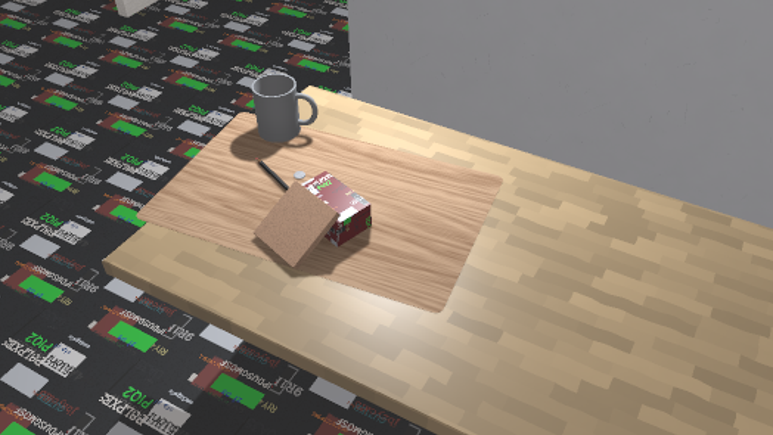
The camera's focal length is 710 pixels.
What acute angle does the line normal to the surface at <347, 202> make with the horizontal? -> roughly 90°
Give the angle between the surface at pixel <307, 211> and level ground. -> roughly 32°
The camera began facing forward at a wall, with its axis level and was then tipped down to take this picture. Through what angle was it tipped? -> roughly 43°
